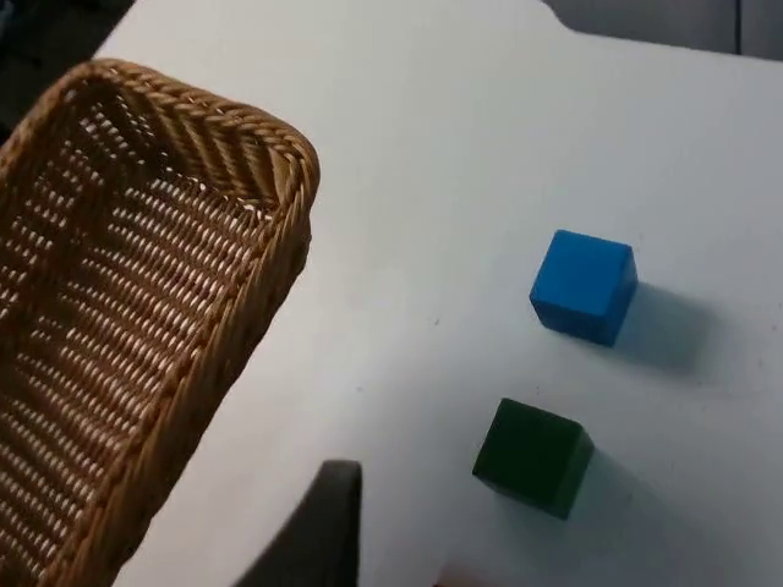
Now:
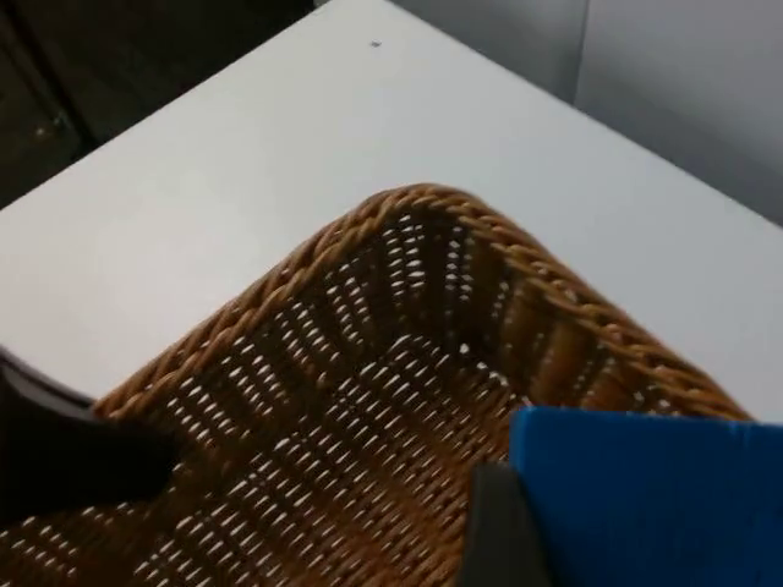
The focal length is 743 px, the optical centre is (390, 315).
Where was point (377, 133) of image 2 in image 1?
[198, 66]
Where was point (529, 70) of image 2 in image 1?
out of view
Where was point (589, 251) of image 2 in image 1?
[367, 78]
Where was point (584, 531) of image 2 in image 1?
out of view
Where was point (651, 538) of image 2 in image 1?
out of view
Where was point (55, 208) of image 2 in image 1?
out of view
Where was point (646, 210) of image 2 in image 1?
[405, 25]
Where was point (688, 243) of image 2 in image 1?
[439, 35]
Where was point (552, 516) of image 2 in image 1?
out of view
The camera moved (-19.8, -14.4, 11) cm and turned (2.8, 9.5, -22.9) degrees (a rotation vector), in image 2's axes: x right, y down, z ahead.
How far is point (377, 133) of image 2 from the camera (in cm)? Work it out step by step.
Match in image 1: (198, 66)
Lens distortion: small
With the camera's turn undone = (198, 66) rotated by (-2.8, -9.5, 22.9) degrees = (179, 14)
Disparity in x = 179 - 377 = -198 px
Pixels from centre = 179 - 390 = -211 px
Depth = (focal length × move right - pixels from centre × move ahead) / disparity = (743 × (-19.8) - (-211) × 11) / (-198) = (-14711.4 - (-2321)) / (-198) = -12390.4 / (-198) = 62.6 cm
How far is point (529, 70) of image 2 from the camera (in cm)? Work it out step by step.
Match in image 1: out of view, so can't triangulate
Estimated depth ≈ 73.3 cm
